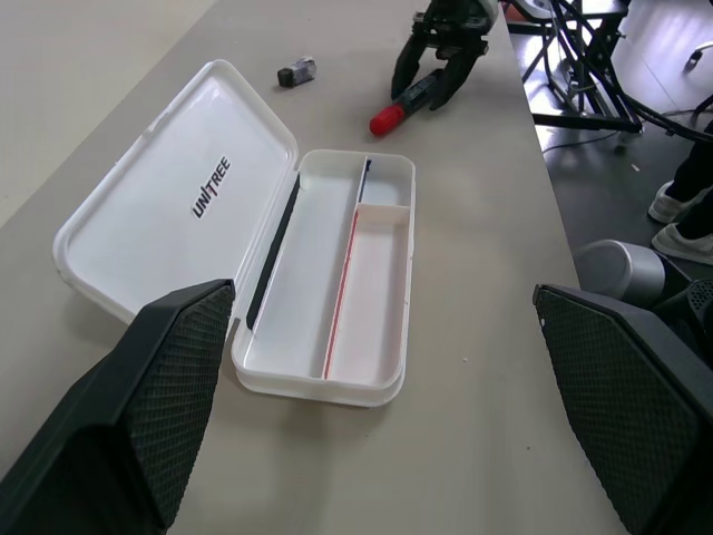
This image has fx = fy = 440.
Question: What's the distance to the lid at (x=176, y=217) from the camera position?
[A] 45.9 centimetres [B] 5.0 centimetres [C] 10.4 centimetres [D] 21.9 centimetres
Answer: [D]

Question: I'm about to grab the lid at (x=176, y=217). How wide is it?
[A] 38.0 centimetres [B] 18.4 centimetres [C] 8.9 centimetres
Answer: [C]

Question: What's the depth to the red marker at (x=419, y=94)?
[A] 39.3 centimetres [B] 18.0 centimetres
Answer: [A]

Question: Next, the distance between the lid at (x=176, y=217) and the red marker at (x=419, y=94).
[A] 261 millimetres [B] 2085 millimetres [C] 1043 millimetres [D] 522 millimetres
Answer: [A]

